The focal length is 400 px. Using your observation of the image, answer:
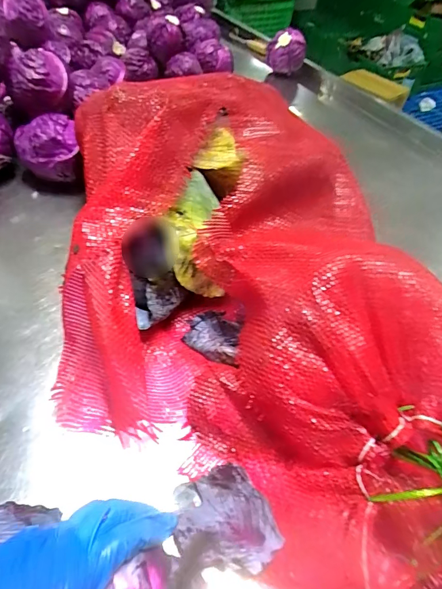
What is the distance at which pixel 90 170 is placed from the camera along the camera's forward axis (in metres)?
0.55

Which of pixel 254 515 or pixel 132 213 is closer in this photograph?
pixel 254 515

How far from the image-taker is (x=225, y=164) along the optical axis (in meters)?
0.59

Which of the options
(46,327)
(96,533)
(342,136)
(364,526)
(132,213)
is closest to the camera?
(96,533)

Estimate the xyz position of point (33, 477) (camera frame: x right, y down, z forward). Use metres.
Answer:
(-0.193, 0.188, 0.406)

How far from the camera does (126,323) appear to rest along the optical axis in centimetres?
41.5

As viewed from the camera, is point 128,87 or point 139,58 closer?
point 128,87

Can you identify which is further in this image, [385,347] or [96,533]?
[385,347]

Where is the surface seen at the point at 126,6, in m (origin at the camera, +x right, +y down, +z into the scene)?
(-0.334, -1.024, 1.405)

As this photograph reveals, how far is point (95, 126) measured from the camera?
553 millimetres

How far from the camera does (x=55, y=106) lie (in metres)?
0.74

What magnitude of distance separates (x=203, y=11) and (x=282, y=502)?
6.139 ft

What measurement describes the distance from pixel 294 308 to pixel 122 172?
0.798 feet

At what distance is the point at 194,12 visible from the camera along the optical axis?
161.6cm

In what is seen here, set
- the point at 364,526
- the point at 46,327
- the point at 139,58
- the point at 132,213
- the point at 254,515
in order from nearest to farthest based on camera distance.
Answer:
the point at 364,526 → the point at 254,515 → the point at 132,213 → the point at 46,327 → the point at 139,58

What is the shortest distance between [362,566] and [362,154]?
1.31 m

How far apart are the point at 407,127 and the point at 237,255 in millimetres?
1117

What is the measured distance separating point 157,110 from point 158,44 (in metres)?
0.75

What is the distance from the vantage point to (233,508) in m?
0.38

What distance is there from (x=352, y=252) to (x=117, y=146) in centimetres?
32.6

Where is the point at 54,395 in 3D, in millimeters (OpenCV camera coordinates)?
(-183, 111, 435)

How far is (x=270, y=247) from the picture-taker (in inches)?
18.05

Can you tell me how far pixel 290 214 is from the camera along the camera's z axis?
0.58m
